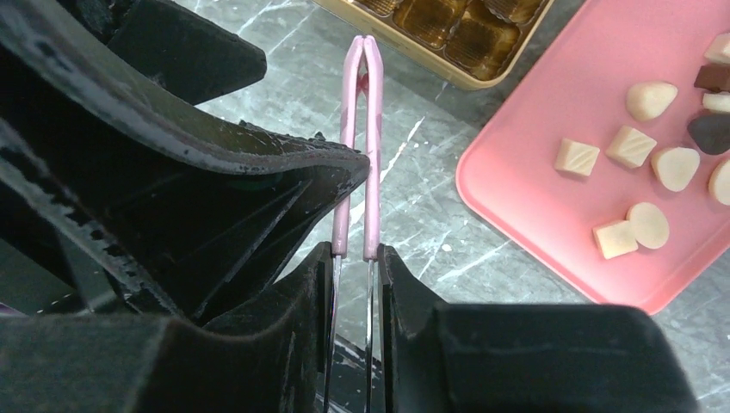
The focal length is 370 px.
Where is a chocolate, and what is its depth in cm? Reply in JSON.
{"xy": [708, 128], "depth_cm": 28.2}
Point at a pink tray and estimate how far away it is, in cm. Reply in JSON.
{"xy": [629, 42], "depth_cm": 29.0}
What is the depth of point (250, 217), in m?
0.101
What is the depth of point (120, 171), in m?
0.066
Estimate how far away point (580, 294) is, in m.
0.338
